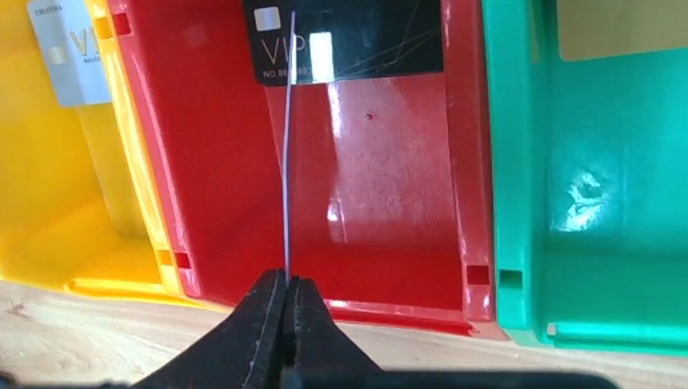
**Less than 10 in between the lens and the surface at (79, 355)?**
No

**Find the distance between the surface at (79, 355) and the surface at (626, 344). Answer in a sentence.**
From the surface at (79, 355) to the surface at (626, 344) it is 14.1 in.

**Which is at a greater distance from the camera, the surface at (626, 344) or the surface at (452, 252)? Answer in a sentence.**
From the camera's viewpoint, the farther of the surface at (626, 344) and the surface at (452, 252) is the surface at (452, 252).

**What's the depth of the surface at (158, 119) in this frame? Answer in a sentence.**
The range from the camera to the surface at (158, 119) is 7.9 in.

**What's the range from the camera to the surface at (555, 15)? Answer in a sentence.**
The surface at (555, 15) has a depth from the camera of 7.8 in.

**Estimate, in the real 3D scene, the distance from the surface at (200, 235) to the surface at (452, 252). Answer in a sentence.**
The surface at (200, 235) and the surface at (452, 252) are 4.5 in apart.

